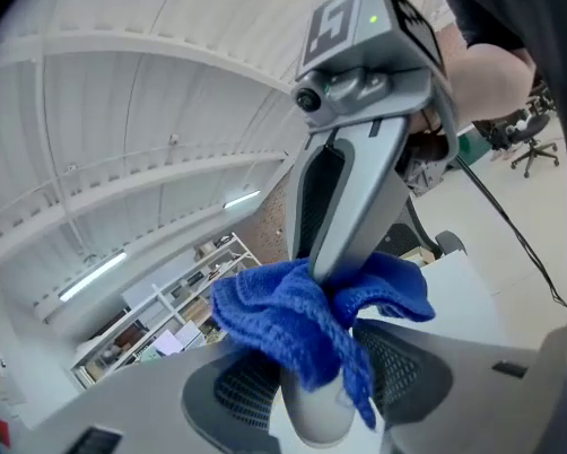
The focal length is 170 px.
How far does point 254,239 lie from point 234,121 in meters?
4.08

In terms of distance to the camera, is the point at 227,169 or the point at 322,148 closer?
the point at 322,148

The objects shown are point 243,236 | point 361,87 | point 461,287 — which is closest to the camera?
point 361,87

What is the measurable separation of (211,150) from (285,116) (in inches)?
61.07

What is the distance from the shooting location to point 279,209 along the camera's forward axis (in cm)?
516.5

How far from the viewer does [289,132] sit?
146.93 inches

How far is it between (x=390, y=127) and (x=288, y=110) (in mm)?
3603

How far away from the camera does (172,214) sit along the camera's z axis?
122.41 inches

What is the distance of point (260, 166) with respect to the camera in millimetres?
4215

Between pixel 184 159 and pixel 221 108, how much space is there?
88.6cm

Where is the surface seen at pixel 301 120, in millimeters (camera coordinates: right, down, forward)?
(323, -2424, 3544)

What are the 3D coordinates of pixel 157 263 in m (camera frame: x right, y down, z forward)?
(-2.601, 0.701, 3.162)

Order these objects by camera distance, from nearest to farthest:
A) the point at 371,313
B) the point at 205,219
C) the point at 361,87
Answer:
the point at 361,87 → the point at 371,313 → the point at 205,219

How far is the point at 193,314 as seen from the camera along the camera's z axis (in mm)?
2517

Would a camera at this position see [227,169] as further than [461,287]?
Yes

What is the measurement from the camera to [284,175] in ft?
15.64

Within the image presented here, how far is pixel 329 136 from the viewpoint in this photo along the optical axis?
12.6 centimetres

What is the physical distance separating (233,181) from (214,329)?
10.223 feet

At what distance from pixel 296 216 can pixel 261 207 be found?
5400mm

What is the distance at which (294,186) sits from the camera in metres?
0.15

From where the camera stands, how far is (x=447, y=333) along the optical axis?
204mm

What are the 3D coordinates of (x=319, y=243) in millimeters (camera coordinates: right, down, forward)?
(23, 11, 109)

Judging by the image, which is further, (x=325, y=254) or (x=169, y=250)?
(x=169, y=250)
